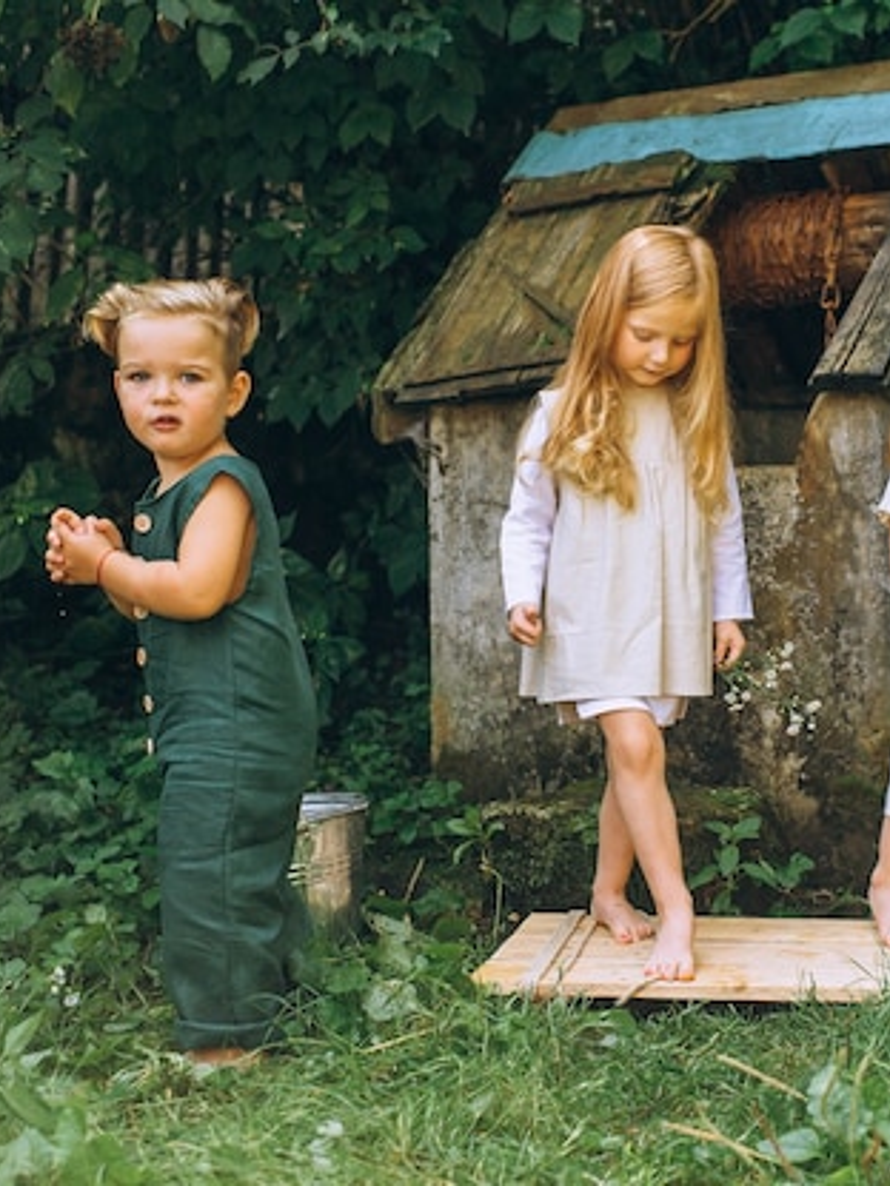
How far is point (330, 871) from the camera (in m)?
3.664
